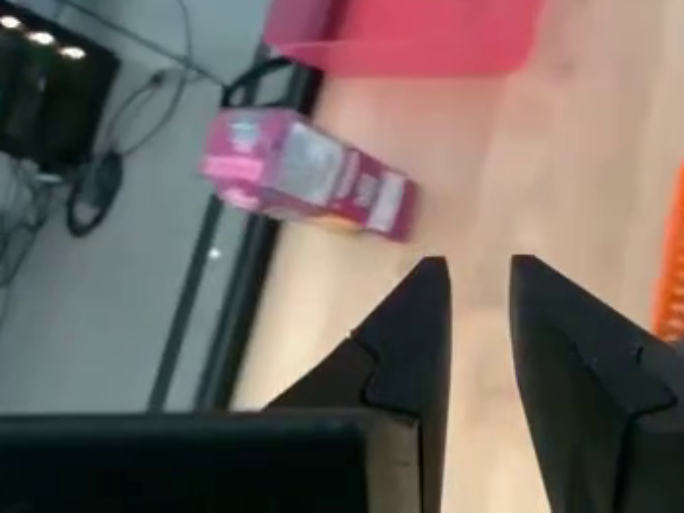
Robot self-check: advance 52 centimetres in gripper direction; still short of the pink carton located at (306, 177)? No.
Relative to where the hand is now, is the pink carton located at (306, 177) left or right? Left.
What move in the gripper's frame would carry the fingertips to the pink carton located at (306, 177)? 6.8 centimetres to the left, 6.4 centimetres down, 21.6 centimetres forward.
